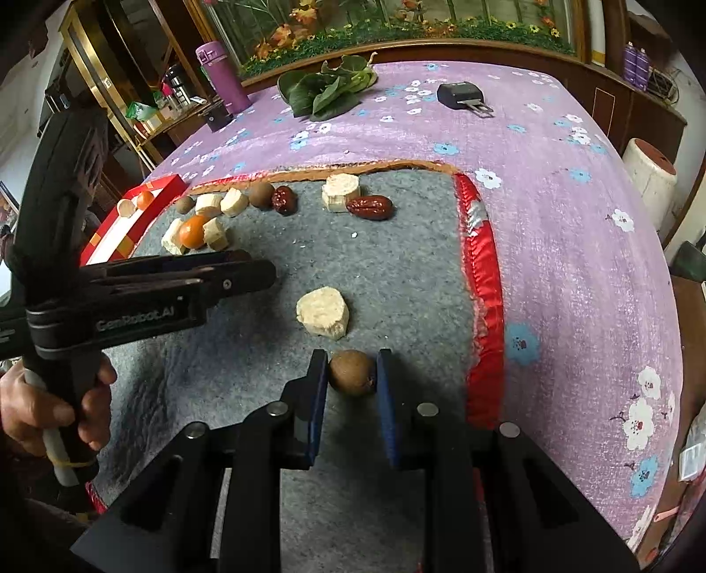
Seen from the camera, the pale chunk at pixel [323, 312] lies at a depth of 13.7 centimetres.
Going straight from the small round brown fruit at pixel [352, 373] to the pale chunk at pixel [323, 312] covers 4.0 centimetres.
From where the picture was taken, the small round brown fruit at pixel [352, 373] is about 10.7 centimetres away.
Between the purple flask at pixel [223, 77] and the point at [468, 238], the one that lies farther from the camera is the purple flask at pixel [223, 77].
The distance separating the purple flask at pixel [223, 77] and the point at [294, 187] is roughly 54.1 centimetres.
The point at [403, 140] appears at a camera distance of 23.8 centimetres.
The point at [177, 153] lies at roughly 50.5 centimetres from the camera.
